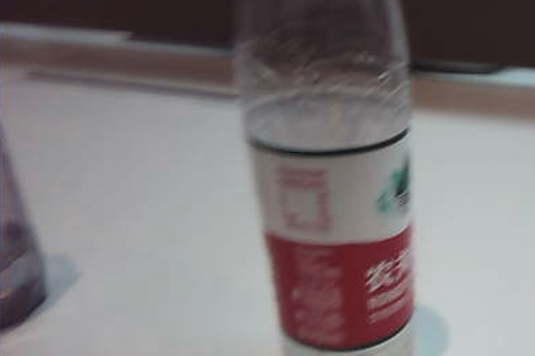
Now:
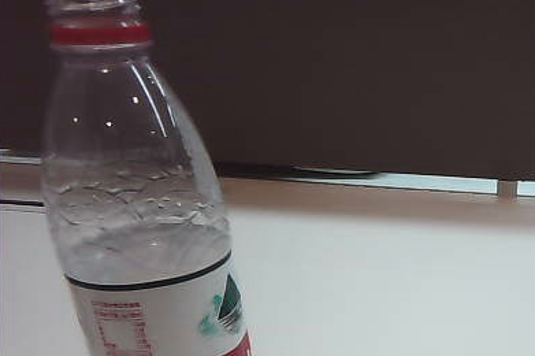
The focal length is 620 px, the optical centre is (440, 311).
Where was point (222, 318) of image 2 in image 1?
[397, 196]
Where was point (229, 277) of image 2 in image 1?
[406, 154]
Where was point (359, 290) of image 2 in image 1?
[489, 190]
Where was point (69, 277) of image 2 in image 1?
[253, 142]
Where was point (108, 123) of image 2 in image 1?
out of view
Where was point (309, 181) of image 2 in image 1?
[427, 74]
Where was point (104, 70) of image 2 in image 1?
out of view
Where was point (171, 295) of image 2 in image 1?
[355, 166]
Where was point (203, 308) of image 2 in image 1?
[382, 184]
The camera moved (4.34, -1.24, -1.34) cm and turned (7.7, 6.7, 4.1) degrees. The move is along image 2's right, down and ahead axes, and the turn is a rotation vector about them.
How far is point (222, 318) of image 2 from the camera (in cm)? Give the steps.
In image 1: (397, 196)
Lens distortion: small
Without the rotation = (397, 196) rotated by (-7.7, -6.7, -4.1) degrees = (319, 285)
Parallax in x = 319 - 222 = 97 px
Pixels from centre = 319 - 440 = -121 px
Depth = (focal length * move right - pixels from centre * move ahead) / parallax = (620 * 4.34 - (-121) * (-1.34)) / 97 = (2690.8 - 162.14) / 97 = 2528.66 / 97 = 26.1 cm
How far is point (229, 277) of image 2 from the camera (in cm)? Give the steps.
In image 1: (406, 154)
Lens distortion: small
Without the rotation = (406, 154) rotated by (-7.7, -6.7, -4.1) degrees = (326, 244)
Parallax in x = 326 - 229 = 97 px
Pixels from centre = 326 - 440 = -114 px
Depth = (focal length * move right - pixels from centre * move ahead) / parallax = (620 * 4.34 - (-114) * (-1.34)) / 97 = (2690.8 - 152.76) / 97 = 2538.04 / 97 = 26.2 cm
